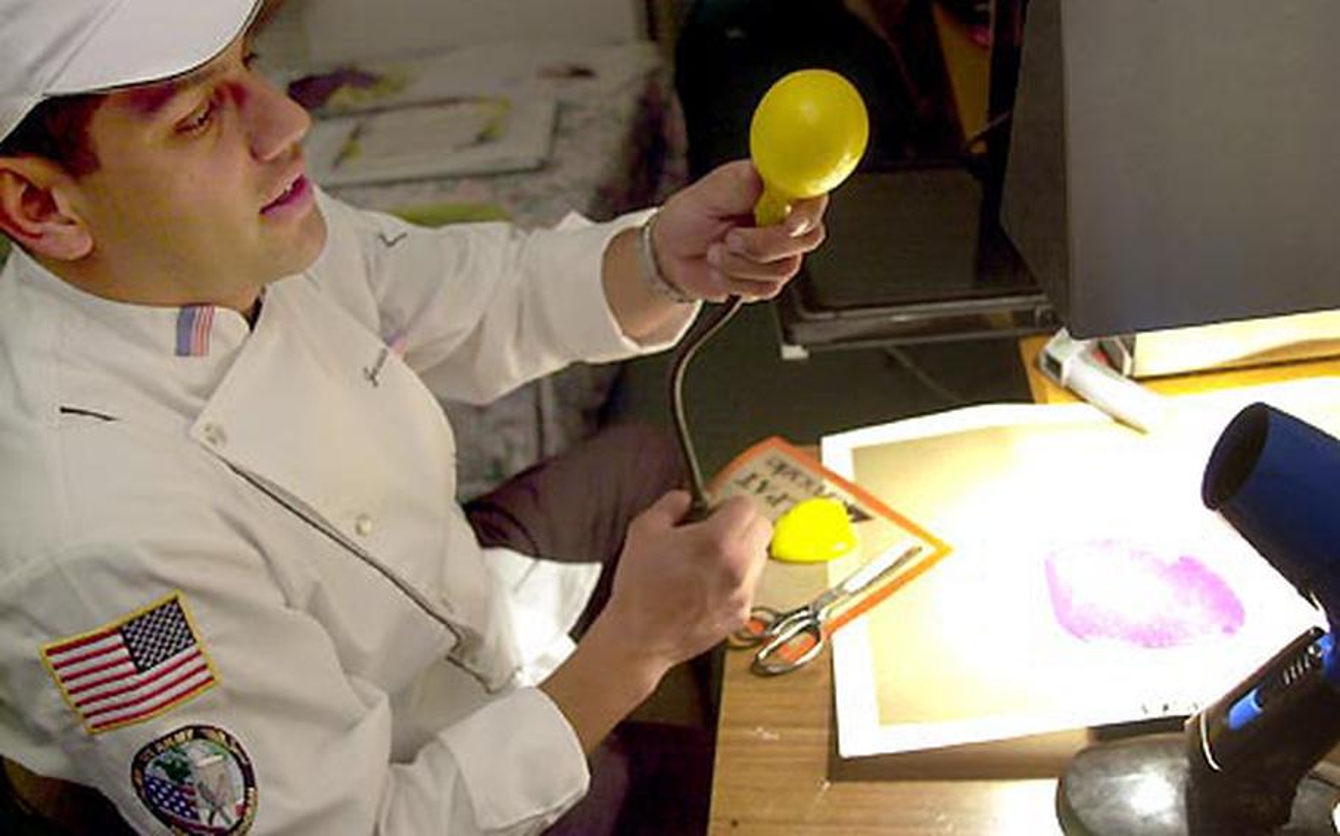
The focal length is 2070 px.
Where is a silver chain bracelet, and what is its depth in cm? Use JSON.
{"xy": [656, 267], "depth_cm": 150.3}
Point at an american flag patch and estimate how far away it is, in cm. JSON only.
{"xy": [131, 666], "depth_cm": 116.9}
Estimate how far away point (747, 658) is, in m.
1.286
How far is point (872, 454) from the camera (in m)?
1.435
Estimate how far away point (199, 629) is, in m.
1.191
